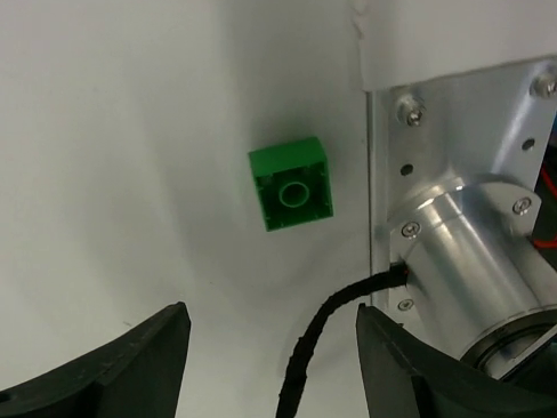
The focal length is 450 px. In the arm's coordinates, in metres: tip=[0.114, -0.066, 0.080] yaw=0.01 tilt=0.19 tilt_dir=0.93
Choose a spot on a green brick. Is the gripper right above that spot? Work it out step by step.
Green brick: pixel (289, 170)
Spot straight below the gripper: (259, 210)
Error right in the picture ≈ 0.014 m
Error up in the picture ≈ 0.014 m
Picture right, in the arm's axes = (cos(yaw), sin(yaw)) = (cos(0.01), sin(0.01)) = (1.000, 0.010)
Picture up, in the arm's axes = (-sin(yaw), cos(yaw)) = (-0.010, 1.000)
Move = error right × picture right + error up × picture up = 0.014 × (1.000, 0.010) + 0.014 × (-0.010, 1.000) = (0.014, 0.014) m
Goal = tip + move = (0.114, -0.066) + (0.014, 0.014) = (0.128, -0.052) m
Distance to move = √(0.014² + 0.014²) = 0.01980 m
Lined up (within 0.02 m)? 0.01980 < 0.02, so yes
